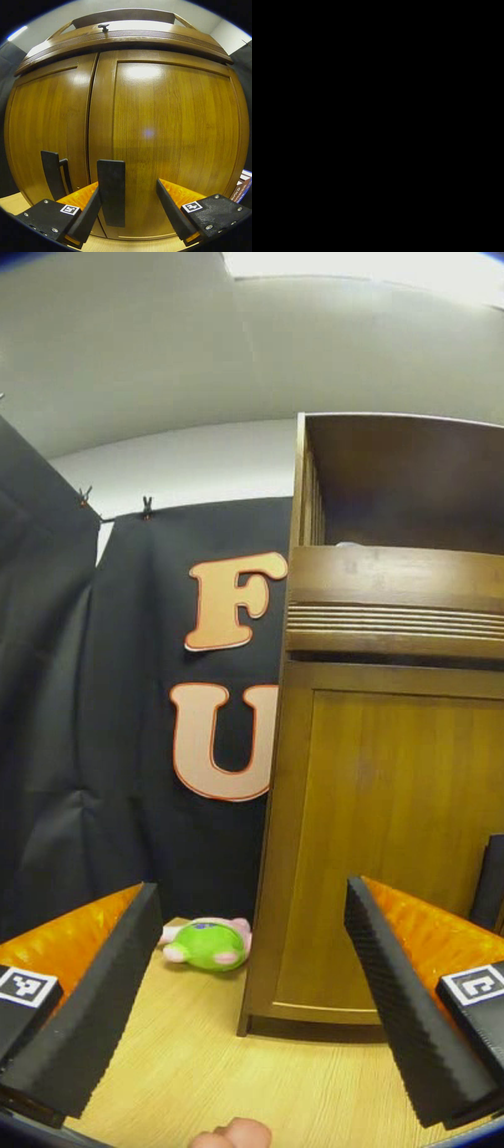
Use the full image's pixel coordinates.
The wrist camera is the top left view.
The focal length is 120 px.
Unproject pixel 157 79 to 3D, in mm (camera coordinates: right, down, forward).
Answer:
(45, -75, 143)

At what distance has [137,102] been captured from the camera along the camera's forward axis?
0.471 ft

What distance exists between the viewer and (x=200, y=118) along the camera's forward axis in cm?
13.4

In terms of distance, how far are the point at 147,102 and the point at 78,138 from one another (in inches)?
4.25

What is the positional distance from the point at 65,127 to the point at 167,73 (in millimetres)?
177

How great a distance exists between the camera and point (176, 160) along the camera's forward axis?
13.3 centimetres

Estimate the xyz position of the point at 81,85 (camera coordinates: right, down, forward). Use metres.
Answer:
(-0.068, -0.071, 0.150)

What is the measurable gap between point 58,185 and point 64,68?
218mm

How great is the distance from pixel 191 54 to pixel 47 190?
409mm

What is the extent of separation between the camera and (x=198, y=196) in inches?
2.90

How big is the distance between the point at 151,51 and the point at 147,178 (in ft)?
0.750

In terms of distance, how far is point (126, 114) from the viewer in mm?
144

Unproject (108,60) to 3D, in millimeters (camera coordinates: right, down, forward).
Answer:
(-28, -122, 152)

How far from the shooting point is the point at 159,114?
0.140 meters

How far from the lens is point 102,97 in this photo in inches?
5.77

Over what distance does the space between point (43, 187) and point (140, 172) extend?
0.660ft

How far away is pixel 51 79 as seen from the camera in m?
0.160

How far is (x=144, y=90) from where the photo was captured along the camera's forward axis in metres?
0.144
